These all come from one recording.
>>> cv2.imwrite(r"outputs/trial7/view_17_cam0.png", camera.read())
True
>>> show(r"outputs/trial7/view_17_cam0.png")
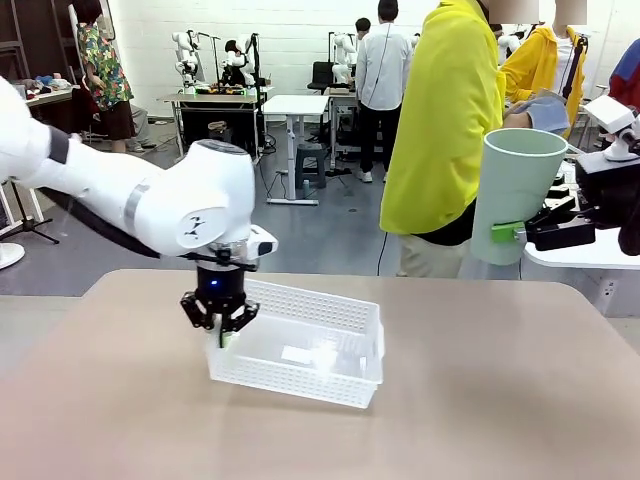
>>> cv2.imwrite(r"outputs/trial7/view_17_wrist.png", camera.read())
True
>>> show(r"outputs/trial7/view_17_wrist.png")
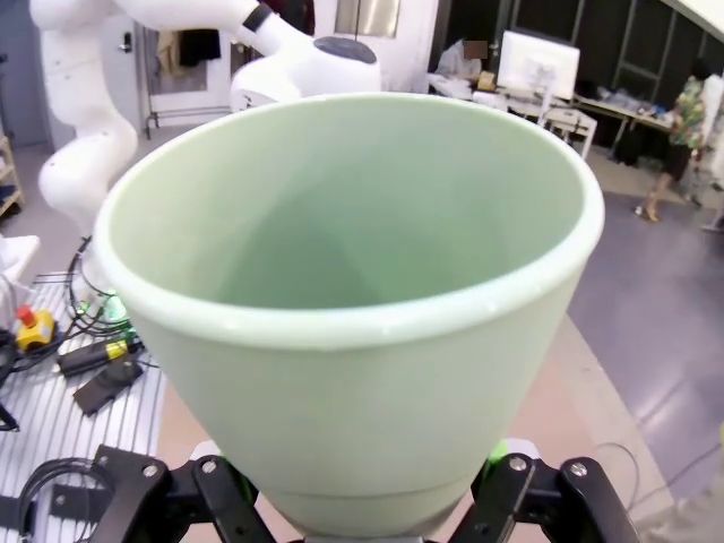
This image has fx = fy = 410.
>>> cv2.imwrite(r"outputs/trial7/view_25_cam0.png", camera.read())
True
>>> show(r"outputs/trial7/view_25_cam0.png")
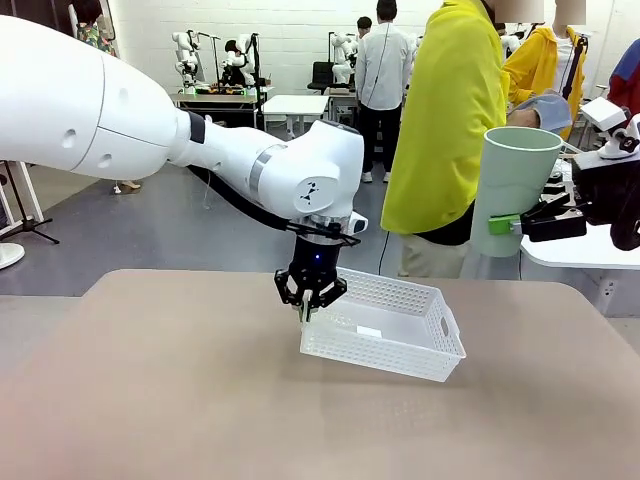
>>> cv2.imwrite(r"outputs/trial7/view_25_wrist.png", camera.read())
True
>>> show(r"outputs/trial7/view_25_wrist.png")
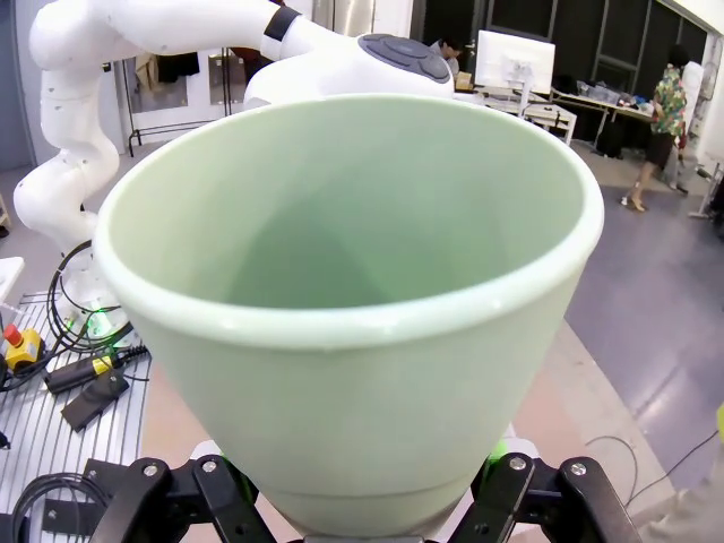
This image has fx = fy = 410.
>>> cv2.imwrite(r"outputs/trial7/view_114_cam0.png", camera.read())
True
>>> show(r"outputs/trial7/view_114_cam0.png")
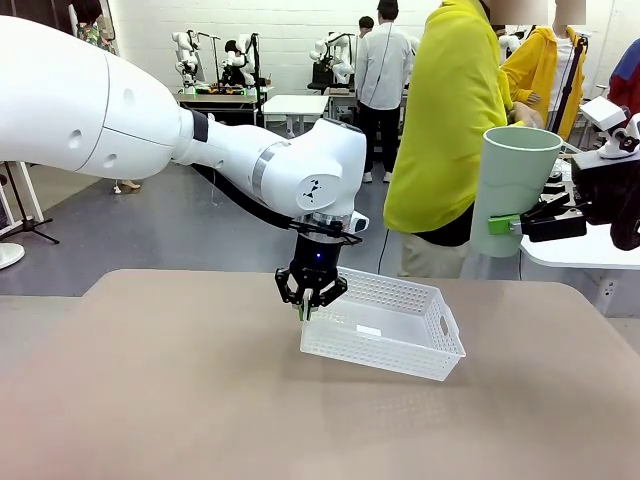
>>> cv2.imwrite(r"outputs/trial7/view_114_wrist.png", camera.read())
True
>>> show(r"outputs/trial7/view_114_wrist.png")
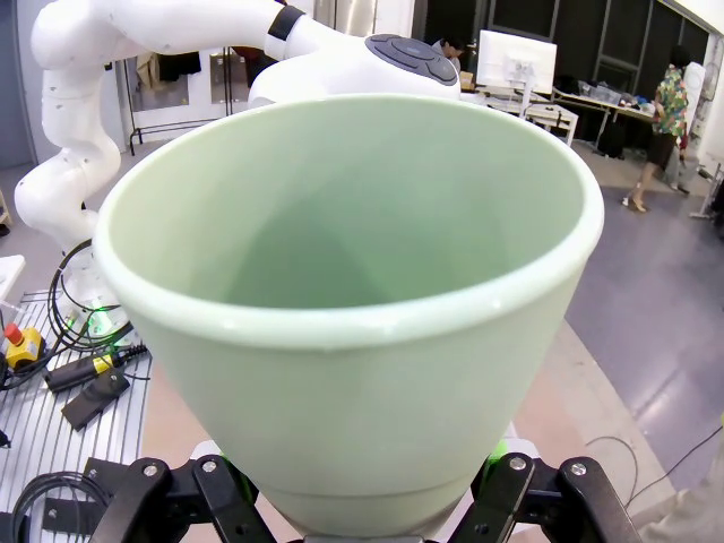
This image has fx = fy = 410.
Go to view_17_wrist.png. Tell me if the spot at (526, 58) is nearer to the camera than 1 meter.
no
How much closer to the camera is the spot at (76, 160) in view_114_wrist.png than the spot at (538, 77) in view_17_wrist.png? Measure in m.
1.88 meters
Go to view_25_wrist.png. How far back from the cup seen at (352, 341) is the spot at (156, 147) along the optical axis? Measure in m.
roughly 3.43 meters
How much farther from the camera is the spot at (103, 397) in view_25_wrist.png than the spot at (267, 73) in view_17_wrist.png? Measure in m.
0.26 meters
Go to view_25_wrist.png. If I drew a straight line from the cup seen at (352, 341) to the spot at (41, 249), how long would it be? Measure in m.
roughly 3.21 meters
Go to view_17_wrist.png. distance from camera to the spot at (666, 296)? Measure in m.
roughly 2.22 meters
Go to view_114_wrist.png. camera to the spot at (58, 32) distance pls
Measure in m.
roughly 0.34 meters
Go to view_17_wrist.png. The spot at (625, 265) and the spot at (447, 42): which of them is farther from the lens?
the spot at (447, 42)
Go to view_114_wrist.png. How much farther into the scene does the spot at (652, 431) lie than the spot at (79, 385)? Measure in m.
roughly 0.77 meters
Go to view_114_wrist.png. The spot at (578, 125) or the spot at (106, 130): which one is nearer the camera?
the spot at (106, 130)
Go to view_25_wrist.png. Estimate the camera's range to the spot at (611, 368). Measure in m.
roughly 1.71 meters
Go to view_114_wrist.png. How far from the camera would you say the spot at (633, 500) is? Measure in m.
roughly 1.19 meters
